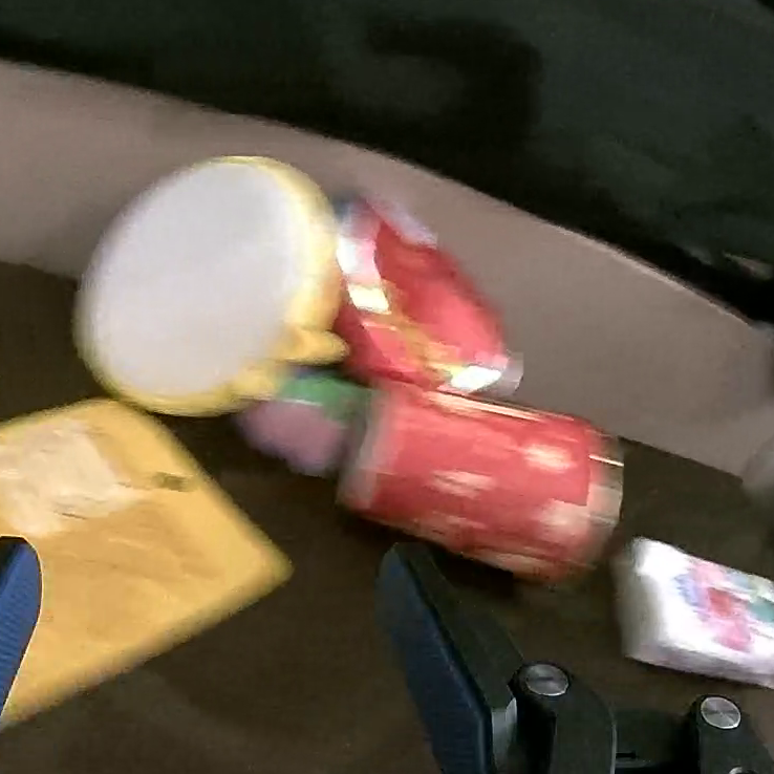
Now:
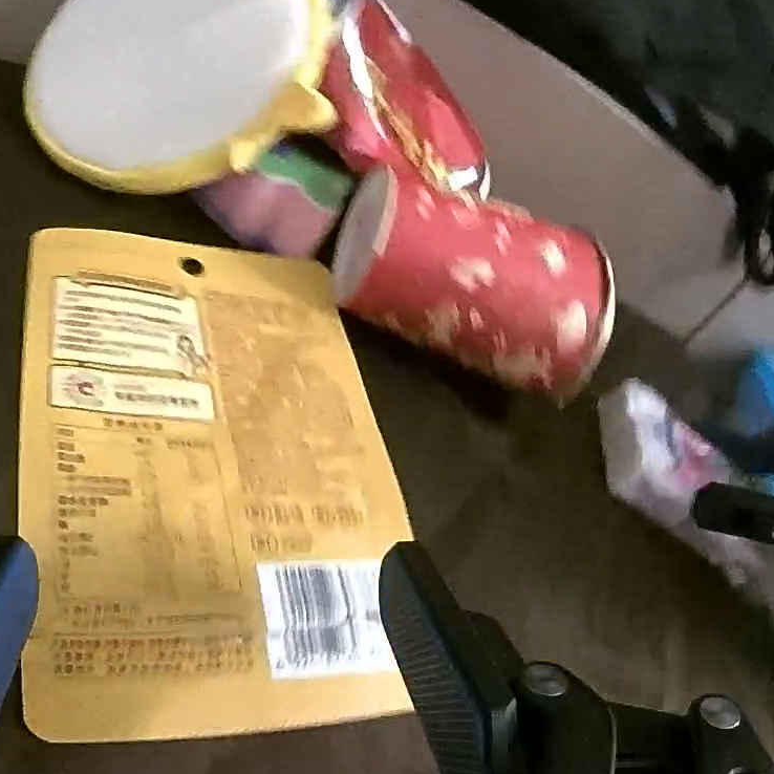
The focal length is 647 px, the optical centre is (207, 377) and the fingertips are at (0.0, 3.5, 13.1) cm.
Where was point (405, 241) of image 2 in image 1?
[404, 458]
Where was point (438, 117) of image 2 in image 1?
[454, 317]
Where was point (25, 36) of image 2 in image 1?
[80, 256]
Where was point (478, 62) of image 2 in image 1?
[497, 246]
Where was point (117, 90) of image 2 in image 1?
[153, 322]
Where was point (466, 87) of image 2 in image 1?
[487, 272]
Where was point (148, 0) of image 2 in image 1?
[174, 233]
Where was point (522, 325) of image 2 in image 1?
[518, 521]
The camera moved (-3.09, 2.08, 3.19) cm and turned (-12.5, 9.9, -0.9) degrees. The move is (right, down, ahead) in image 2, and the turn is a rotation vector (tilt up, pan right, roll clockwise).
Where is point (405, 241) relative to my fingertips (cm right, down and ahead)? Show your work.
In image 1: (404, 458)
Lens distortion: small
Corrected for the turn = (404, 458) rotated by (12.5, -9.9, 0.9) degrees = (286, 318)
Shift in x = 286 - 405 = -119 px
Pixels from centre = 286 - 207 = 79 px
Depth = (focal length × move right - pixels from centre × move ahead) / shift = (647 × (-3.09) - 79 × 3.19) / (-119) = (-1999.23 - 252.01) / (-119) = -2251.24 / (-119) = 18.9 cm
Right of the camera ≈ 6.1 cm
Down from the camera ≈ -4.2 cm
Offset = (right, down, depth) - fingertips = (6.1, -4.2, 18.9) - (0.0, 3.5, 13.1) = (6.1, -7.7, 5.8) cm
Is that point where the fingertips would close? no
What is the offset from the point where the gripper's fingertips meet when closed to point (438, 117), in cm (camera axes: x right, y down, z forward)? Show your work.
In image 1: (454, 317)
Lens distortion: too large to triangulate
Estimated depth ≈ 22.7 cm
Right of the camera ≈ 9.1 cm
Down from the camera ≈ -10.2 cm
Offset = (right, down, depth) - fingertips = (9.1, -10.2, 22.7) - (0.0, 3.5, 13.1) = (9.1, -13.7, 9.6) cm
Is that point where the fingertips would close? no
